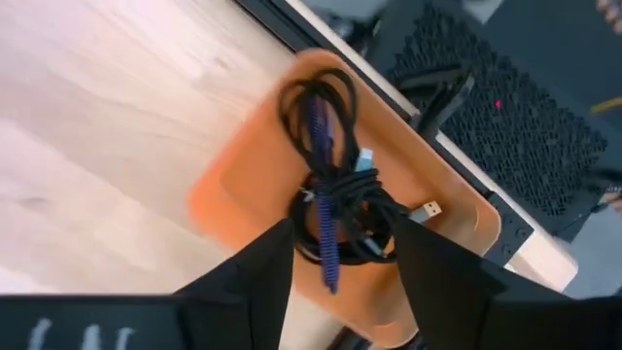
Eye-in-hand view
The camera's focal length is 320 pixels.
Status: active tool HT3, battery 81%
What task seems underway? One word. Grasping
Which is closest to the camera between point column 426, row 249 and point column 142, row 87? point column 426, row 249
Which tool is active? HT3
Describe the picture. A dark gripper is positioned over an orange bin holding a bundled black cable and a thin purple-blue object, on a light wood surface with dark equipment nearby.
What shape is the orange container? It is roughly rectangular with rounded corners.
